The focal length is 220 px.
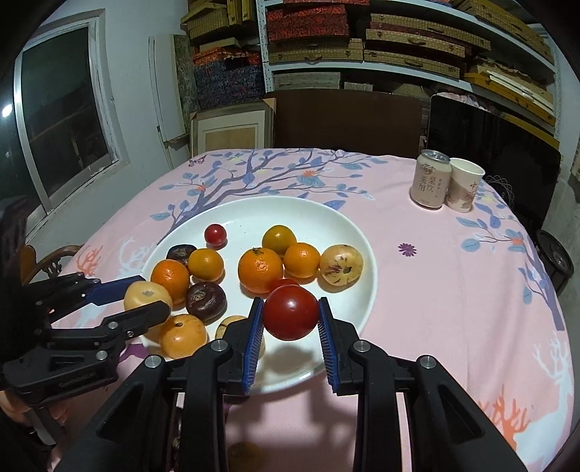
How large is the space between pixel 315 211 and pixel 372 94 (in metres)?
1.060

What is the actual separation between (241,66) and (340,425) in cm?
178.3

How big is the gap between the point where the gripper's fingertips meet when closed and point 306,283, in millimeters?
100

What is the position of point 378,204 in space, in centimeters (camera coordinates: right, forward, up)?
(14.2, 34.2, 7.0)

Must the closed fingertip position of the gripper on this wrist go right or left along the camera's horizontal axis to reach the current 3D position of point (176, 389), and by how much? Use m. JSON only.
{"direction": "left", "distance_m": 0.043}

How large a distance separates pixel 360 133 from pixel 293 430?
4.131ft

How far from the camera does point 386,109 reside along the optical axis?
3.072 ft

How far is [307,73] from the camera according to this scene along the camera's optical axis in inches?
38.84

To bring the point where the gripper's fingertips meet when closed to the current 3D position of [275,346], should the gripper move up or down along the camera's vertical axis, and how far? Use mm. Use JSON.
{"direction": "down", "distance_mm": 49}

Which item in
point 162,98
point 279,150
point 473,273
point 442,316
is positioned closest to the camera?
point 442,316

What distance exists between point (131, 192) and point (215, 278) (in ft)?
4.341

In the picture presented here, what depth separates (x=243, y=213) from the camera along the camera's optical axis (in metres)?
0.309

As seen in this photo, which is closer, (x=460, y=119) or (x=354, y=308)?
(x=354, y=308)

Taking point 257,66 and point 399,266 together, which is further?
point 257,66

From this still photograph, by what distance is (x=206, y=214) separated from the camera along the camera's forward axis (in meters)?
0.298

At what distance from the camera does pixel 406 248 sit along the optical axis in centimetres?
26.5

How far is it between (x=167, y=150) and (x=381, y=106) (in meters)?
1.372

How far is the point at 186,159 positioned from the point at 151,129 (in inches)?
15.76

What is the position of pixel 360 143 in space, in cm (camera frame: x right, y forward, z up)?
(37.8, 109.3, 57.0)

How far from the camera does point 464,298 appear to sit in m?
0.192

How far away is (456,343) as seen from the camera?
0.157 m

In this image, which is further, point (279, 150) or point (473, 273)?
point (279, 150)

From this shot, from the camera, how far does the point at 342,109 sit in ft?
3.351

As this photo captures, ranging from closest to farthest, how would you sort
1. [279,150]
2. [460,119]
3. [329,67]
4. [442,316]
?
[442,316]
[279,150]
[460,119]
[329,67]

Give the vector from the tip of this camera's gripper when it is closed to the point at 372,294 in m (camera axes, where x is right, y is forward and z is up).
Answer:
(0.066, 0.046, -0.002)

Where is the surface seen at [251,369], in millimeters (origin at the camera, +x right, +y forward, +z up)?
(-15, 72, -44)

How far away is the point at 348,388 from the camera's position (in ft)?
0.205
